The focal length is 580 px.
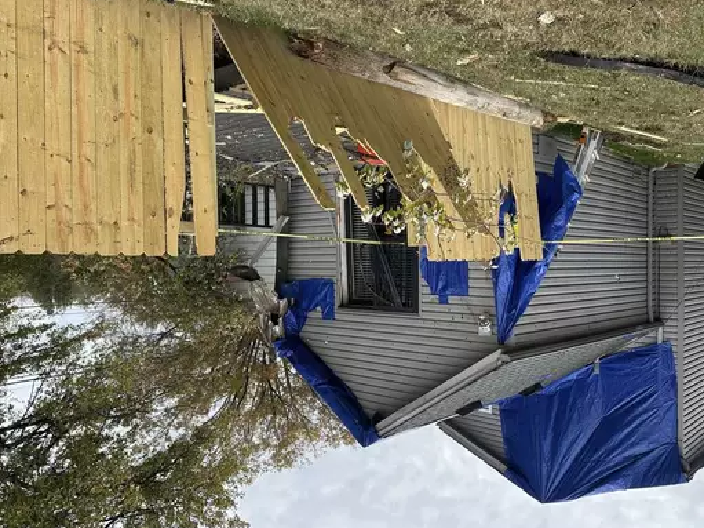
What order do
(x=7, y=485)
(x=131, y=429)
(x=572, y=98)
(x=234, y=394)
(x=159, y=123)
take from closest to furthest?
1. (x=159, y=123)
2. (x=572, y=98)
3. (x=7, y=485)
4. (x=131, y=429)
5. (x=234, y=394)

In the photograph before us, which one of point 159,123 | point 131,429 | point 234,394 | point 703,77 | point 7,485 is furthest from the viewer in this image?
point 234,394

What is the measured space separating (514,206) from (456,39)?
279 cm

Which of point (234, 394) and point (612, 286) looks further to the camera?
point (234, 394)

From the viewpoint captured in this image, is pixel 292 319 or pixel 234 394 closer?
pixel 292 319

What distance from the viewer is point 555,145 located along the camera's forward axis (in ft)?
30.0

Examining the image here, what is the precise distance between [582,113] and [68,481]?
10.1 meters

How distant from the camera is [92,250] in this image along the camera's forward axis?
4366 millimetres

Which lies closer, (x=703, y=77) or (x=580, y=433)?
(x=703, y=77)

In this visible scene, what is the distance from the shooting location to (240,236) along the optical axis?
13127 millimetres

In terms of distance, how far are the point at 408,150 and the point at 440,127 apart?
1171mm

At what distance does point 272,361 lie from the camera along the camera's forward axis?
16941mm

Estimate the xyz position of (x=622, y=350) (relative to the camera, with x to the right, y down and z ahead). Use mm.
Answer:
(5241, 1685, 11231)

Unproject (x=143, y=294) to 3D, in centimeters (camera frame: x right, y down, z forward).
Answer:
(-556, 81, 1567)

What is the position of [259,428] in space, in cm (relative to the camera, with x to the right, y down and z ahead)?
(-280, 498, 1774)

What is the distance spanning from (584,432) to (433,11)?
846 centimetres

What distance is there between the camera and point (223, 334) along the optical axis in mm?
15874

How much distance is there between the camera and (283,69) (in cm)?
553

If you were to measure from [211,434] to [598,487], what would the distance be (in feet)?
29.2

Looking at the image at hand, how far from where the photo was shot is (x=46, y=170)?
4168mm

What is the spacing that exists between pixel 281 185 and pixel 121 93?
23.3 ft

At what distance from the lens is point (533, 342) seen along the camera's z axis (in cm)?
893

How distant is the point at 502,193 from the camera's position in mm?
7573
